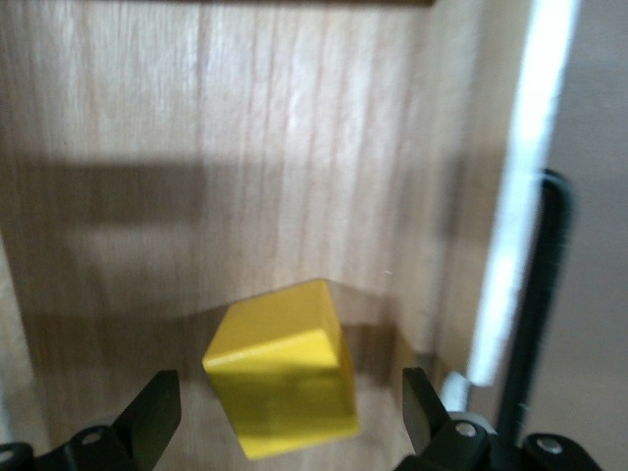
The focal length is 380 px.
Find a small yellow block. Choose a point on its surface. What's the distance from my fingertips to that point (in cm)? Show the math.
Where the fingertips would meet: pixel (291, 375), depth ≈ 16.4 cm
Small yellow block: pixel (278, 367), depth ≈ 14.1 cm
Ahead = object depth - fingertip depth = 14.1 - 16.4 = -2.3 cm
Right of the fingertips ≈ -0.3 cm
Down from the fingertips ≈ -1.1 cm
Total distance = √(ahead² + right² + down²) = √((-2.3)² + (-0.3)² + (-1.1)²) = 2.6 cm
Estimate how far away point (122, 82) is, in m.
0.161
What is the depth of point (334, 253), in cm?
18.3
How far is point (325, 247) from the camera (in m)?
0.183
